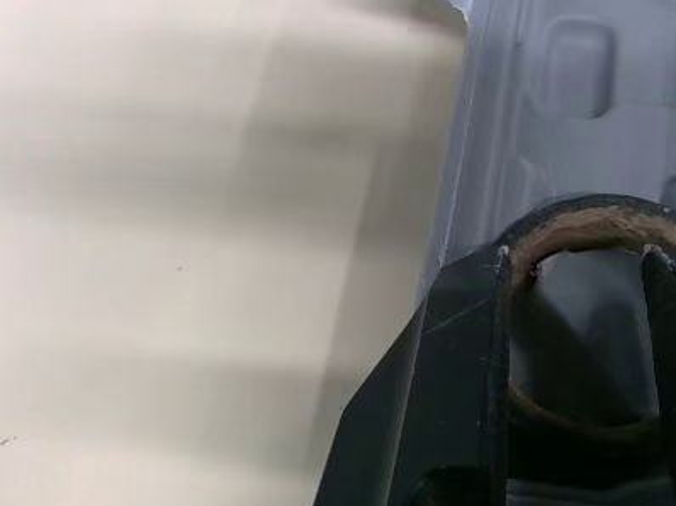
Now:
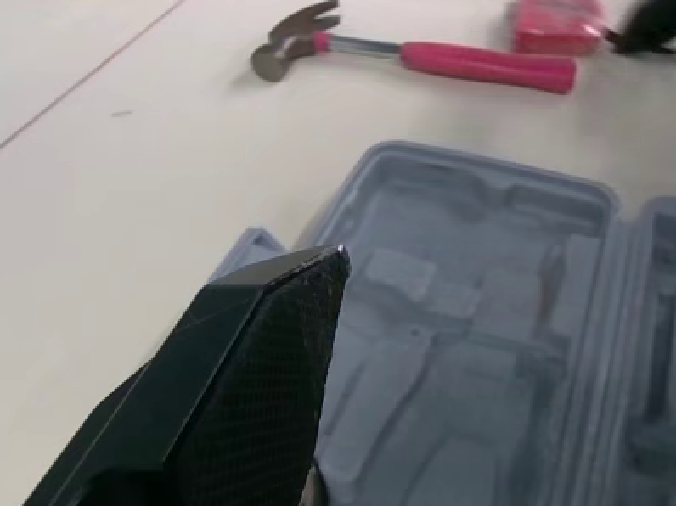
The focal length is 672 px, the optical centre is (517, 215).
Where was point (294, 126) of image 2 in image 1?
out of view
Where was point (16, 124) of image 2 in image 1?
out of view
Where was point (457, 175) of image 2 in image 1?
out of view
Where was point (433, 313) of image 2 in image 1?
out of view
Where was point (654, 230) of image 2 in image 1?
out of view
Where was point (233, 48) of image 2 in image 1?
out of view
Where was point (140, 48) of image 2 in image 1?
out of view
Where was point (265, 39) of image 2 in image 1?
out of view
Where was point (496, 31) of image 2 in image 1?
out of view
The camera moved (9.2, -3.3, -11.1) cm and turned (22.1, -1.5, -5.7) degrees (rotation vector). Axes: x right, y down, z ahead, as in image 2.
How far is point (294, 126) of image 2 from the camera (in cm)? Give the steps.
Same point in image 1: out of view, so can't triangulate
Depth by eye ≈ 34.4 cm
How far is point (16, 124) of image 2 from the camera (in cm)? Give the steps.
Same point in image 1: out of view, so can't triangulate
Depth by eye ≈ 33.4 cm
